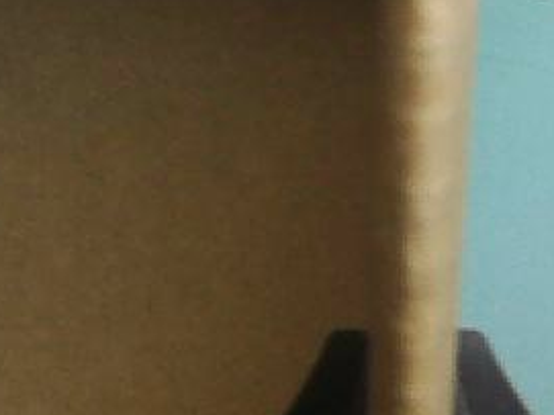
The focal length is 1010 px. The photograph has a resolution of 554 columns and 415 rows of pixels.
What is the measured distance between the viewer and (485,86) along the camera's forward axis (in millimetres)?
520

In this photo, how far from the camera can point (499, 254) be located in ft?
1.559

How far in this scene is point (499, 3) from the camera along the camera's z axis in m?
0.545

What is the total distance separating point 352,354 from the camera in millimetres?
112

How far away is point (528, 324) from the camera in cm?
45.8
